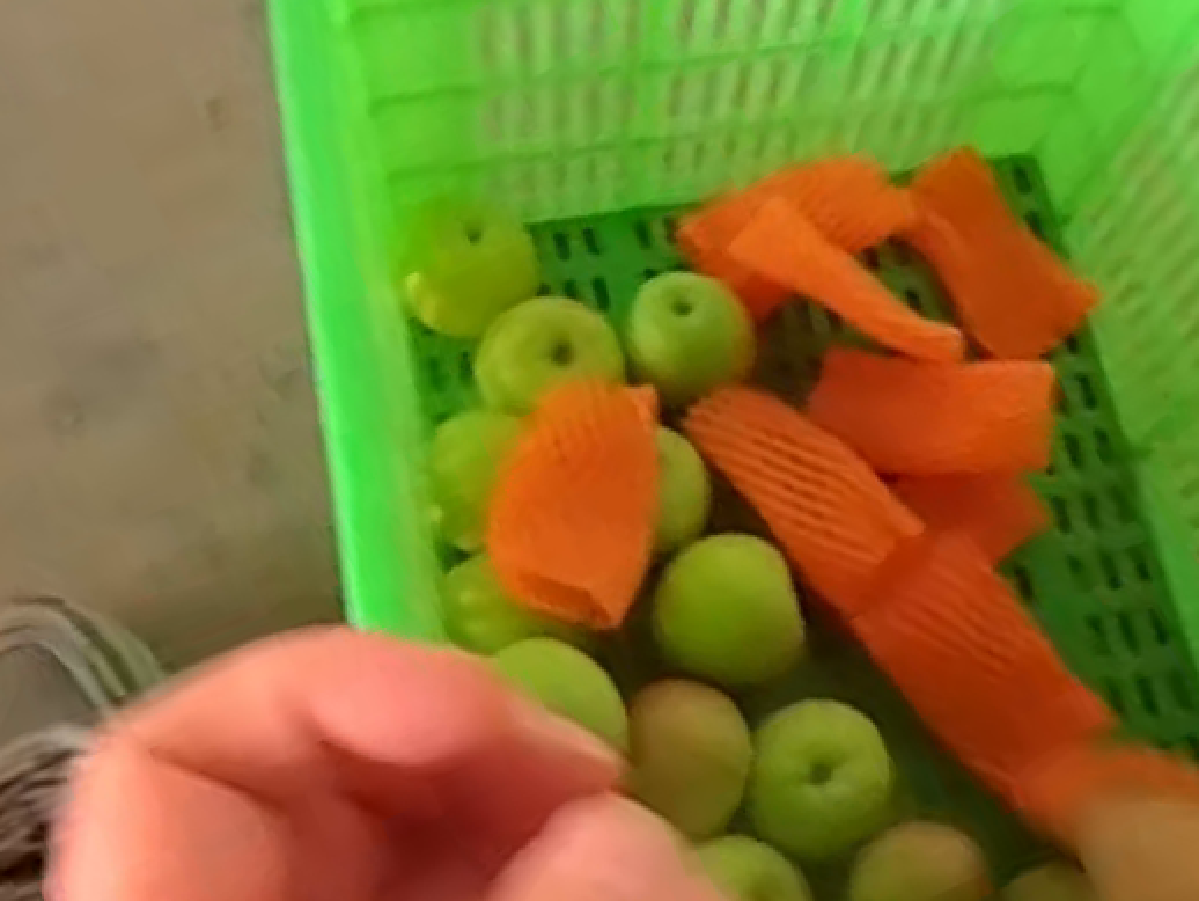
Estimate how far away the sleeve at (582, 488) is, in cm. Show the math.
Endpoints: (574, 378), (574, 625)
Actual size ≈ 10.4 cm
Size in the image = 625 - 378 = 247 px
Focal length ≈ 1470 px
Distance = focal length * actual size / size in the image = 1470 * 10.4 / 247 = 61.9 cm
